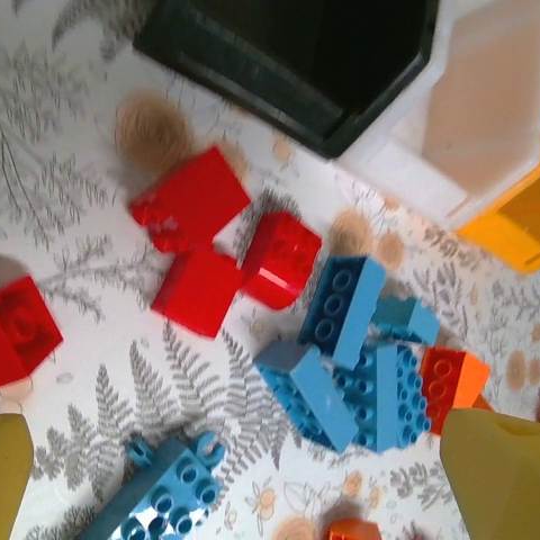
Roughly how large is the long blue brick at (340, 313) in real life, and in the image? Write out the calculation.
Actual span ≈ 6.0 cm
Endpoints: (326, 355), (359, 258)
Span in pixels = sqrt((359 - 326)^2 + (355 - 258)^2) = 102 px
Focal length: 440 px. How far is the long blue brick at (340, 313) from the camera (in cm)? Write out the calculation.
Depth = focal length * actual span / span in pixels = 440 * 6.0 / 102 = 25.9 cm
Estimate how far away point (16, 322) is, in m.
0.160
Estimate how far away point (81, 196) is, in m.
0.194
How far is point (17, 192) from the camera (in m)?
0.179
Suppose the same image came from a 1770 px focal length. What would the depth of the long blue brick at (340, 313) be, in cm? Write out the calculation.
Depth = focal length * actual span / span in pixels = 1770 * 6.0 / 102 = 104.1 cm
